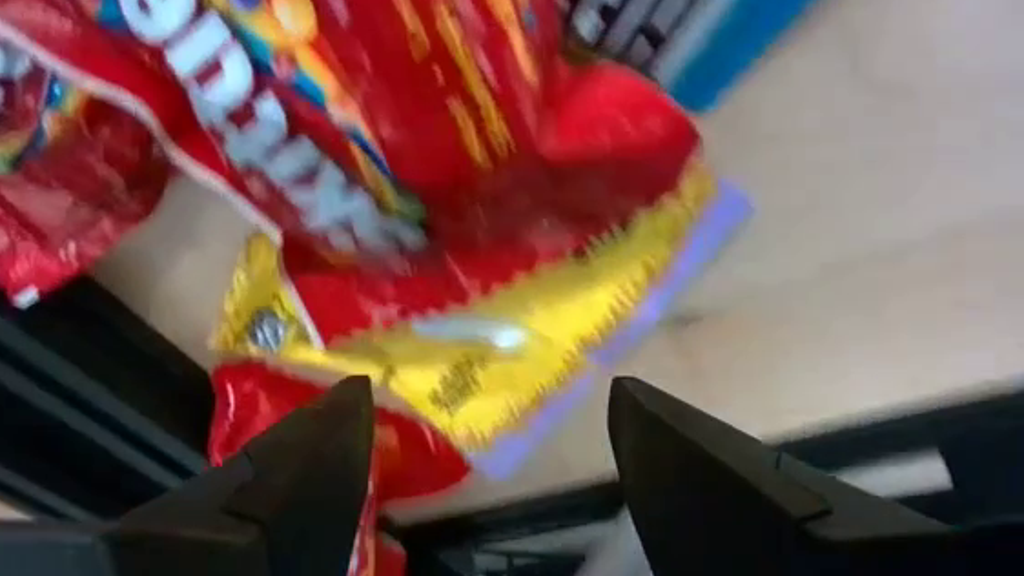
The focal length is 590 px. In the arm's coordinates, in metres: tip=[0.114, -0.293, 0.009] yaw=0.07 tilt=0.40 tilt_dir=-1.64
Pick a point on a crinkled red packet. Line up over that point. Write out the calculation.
Crinkled red packet: pixel (418, 469)
Spot straight below the gripper: (498, 355)
Gap right in the image ~ -0.018 m
Gap up in the image ~ -0.040 m
Image right, in the arm's axes = (cos(yaw), sin(yaw)) = (cos(0.07), sin(0.07)) = (0.998, 0.070)
Image up, in the arm's axes = (-sin(yaw), cos(yaw)) = (-0.070, 0.998)
Move = gap right * image right + gap up * image up = -0.018 * (0.998, 0.070) + (-0.040) * (-0.070, 0.998) = (-0.015, -0.041) m
Target = tip + move = (0.114, -0.293) + (-0.015, -0.041) = (0.099, -0.334) m
Length of the move = sqrt((-0.015)**2 + (-0.041)**2) = 0.044 m
Lined up before moving (within 0.02 m)? 0.044 >= 0.02, so no
